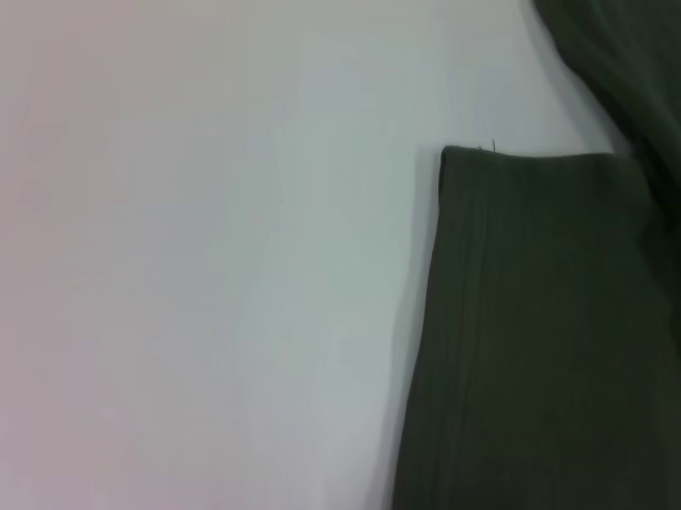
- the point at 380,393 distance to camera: 8.5 inches
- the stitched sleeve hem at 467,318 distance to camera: 9.1 inches
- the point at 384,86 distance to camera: 10.4 inches
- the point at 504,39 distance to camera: 11.2 inches
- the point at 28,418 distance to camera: 7.7 inches
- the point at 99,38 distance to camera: 9.9 inches
